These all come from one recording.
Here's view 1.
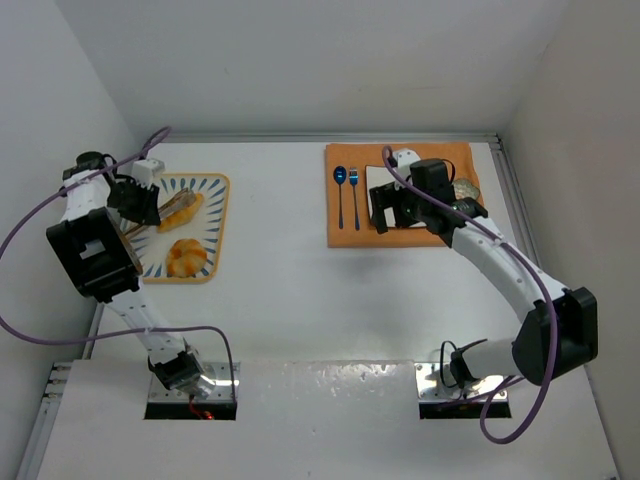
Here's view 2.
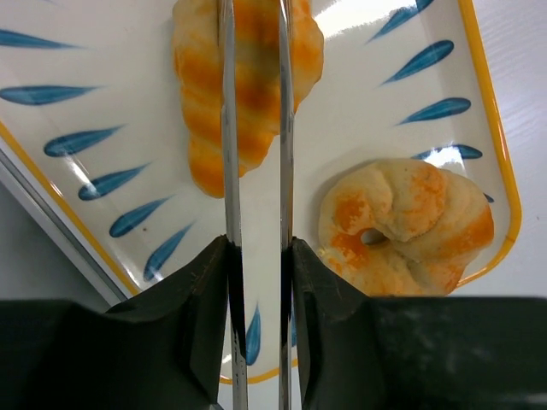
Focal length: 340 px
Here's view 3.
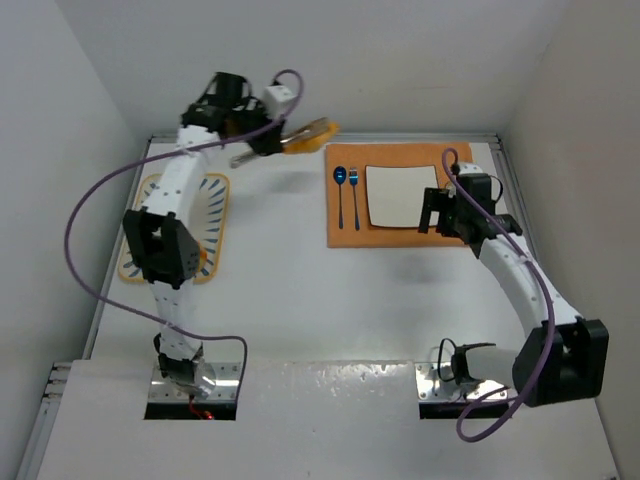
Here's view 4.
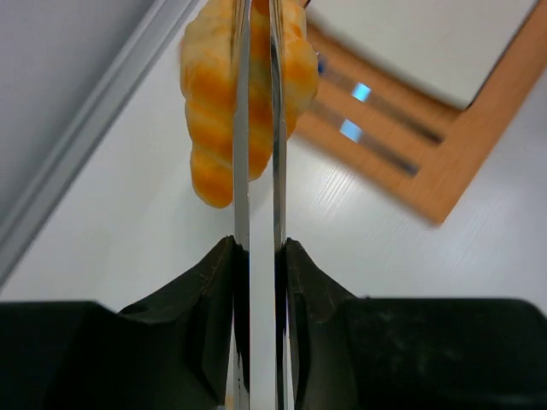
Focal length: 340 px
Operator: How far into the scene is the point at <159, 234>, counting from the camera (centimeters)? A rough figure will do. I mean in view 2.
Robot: Somewhere near 23 centimetres.
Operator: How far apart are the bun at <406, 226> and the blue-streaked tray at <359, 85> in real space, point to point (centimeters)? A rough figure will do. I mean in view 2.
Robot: approx 9 centimetres
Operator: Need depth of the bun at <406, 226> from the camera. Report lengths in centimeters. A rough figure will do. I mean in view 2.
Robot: Estimated at 20 centimetres.
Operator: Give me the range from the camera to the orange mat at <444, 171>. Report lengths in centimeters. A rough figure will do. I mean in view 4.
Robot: 37 centimetres or so.
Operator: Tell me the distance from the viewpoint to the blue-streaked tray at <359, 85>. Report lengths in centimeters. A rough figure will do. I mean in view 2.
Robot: About 21 centimetres.
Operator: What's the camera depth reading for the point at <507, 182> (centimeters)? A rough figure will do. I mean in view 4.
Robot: Maybe 38 centimetres.
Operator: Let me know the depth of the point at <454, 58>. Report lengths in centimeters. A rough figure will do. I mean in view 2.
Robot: Close to 21 centimetres.
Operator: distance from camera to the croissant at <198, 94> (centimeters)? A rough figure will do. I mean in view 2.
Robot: It's roughly 16 centimetres from the lens.
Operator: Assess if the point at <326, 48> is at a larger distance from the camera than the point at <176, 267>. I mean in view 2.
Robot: No.
